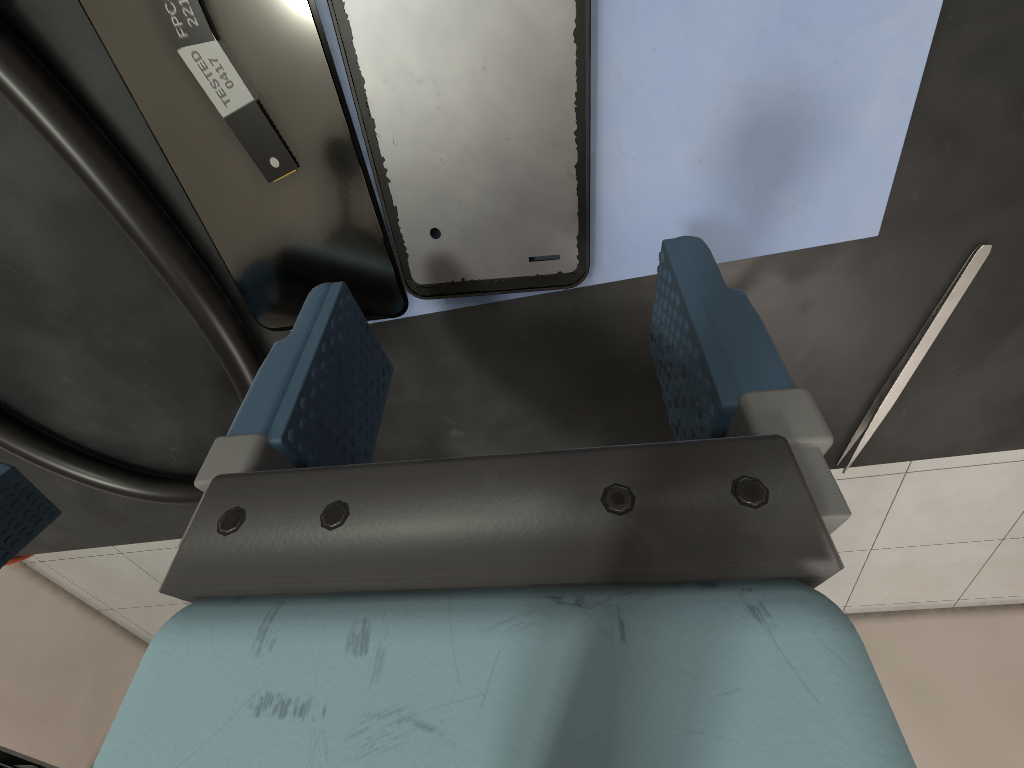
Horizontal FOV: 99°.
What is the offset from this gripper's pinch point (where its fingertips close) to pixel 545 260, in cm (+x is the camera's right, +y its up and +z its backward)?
(1.4, 2.6, -3.8)

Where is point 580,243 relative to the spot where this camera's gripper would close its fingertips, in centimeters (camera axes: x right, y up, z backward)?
(2.7, 3.1, -3.3)

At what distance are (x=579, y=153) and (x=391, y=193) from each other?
2.63 inches

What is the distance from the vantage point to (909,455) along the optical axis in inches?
9.03

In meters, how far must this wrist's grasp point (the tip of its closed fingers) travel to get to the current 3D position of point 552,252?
0.05

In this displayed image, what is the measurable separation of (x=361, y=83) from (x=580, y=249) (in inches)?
3.51

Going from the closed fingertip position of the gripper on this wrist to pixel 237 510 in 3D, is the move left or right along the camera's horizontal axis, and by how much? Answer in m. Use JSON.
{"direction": "left", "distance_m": 0.043}

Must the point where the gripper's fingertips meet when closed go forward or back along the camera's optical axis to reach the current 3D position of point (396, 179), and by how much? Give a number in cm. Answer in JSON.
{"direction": "forward", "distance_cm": 2.2}

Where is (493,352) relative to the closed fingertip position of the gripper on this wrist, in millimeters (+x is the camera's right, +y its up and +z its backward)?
(-7, -7, -72)

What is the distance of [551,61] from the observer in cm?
13.1

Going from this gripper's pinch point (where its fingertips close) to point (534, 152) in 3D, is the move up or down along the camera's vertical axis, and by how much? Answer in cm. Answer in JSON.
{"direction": "up", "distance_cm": 5.6}

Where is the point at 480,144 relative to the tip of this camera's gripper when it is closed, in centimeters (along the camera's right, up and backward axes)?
(-0.9, 5.8, -1.5)

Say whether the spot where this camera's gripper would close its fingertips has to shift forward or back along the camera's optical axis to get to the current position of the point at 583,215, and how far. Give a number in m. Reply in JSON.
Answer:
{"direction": "forward", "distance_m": 0.026}

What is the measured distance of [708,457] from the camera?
0.209ft

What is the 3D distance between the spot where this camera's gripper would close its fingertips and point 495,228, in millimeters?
48

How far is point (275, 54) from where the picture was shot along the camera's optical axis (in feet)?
0.44

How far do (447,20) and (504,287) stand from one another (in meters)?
0.08

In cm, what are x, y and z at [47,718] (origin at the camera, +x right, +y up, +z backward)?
(-192.0, -138.3, -179.6)

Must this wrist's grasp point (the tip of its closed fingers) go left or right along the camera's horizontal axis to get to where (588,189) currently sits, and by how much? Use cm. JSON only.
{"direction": "right", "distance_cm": 2.8}

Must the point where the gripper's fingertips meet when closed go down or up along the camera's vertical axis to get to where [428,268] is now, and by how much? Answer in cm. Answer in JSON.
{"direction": "up", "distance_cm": 2.4}
